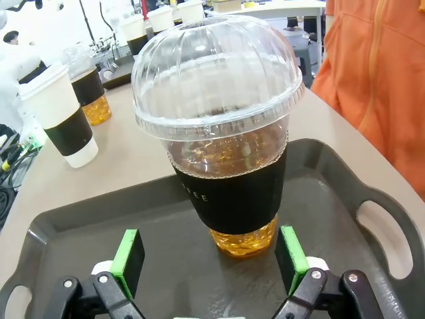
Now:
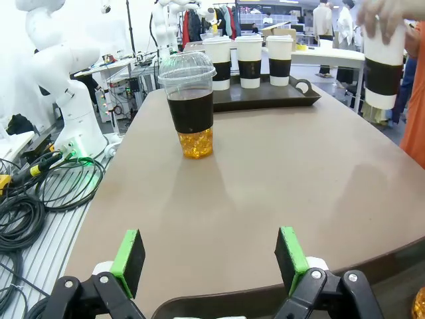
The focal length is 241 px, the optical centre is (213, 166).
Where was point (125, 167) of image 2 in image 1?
[52, 143]
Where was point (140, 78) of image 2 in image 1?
[102, 63]
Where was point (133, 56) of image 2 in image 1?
[93, 44]
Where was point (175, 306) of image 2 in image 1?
[41, 218]
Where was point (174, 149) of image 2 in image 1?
hidden
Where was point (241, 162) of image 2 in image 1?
[126, 119]
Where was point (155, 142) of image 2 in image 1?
hidden
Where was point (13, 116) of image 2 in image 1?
out of view
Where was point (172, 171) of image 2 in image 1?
hidden
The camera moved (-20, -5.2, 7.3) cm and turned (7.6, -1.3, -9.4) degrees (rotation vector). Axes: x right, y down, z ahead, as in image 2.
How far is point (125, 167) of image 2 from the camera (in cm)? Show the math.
Same point in image 1: (52, 143)
Lens distortion: too large to triangulate
Estimated depth ≈ 41.7 cm
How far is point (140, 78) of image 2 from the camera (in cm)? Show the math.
Same point in image 1: (102, 63)
Lens distortion: too large to triangulate
Estimated depth ≈ 223.2 cm
